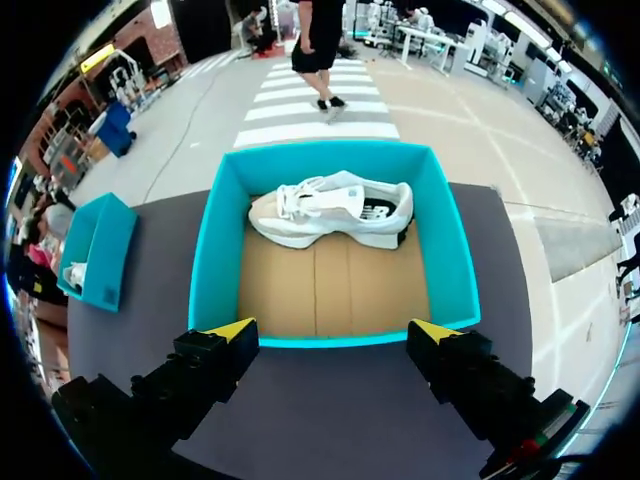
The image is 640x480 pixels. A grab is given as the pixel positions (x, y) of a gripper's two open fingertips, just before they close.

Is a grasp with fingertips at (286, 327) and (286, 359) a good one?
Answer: No

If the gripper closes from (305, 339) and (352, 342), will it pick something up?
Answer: No

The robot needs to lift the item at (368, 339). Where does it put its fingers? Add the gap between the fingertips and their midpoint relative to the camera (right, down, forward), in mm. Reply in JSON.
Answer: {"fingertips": [[333, 328], [335, 353]], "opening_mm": 30, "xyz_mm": [1, 114, 234]}

